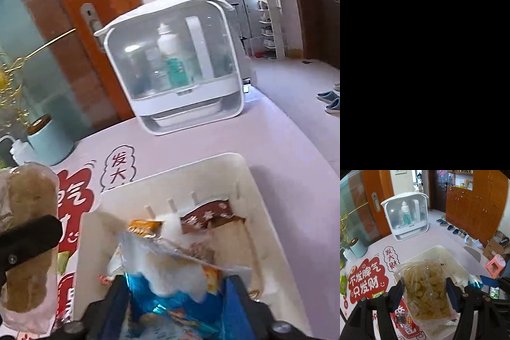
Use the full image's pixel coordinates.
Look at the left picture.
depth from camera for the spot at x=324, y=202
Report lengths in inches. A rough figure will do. It's roughly 13 inches from the lens.
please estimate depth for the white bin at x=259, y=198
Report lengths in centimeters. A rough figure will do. Around 26 centimeters.
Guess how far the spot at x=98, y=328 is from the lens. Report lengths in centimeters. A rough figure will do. About 7 centimeters.
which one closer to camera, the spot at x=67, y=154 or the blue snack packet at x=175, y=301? The blue snack packet at x=175, y=301 sits closer.
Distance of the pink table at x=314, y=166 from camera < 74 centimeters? yes
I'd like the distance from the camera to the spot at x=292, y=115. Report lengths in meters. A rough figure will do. The depth is 1.71 meters.
